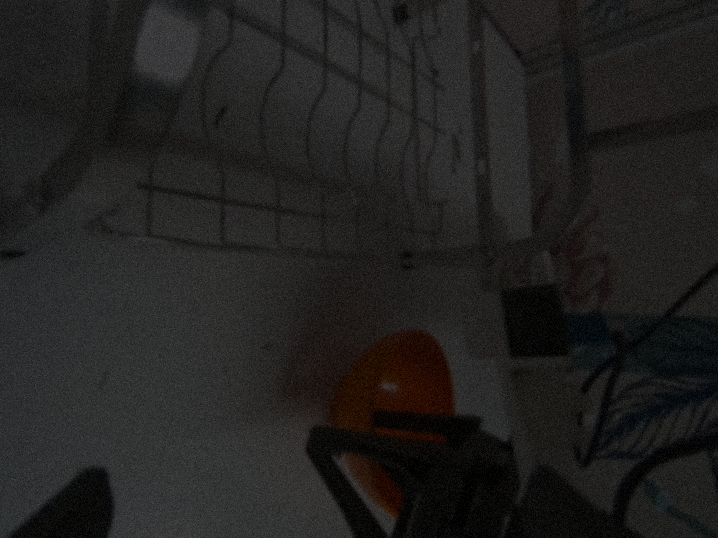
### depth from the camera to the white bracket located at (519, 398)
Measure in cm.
20.2 centimetres

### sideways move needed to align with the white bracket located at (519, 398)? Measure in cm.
right by 10.0 centimetres

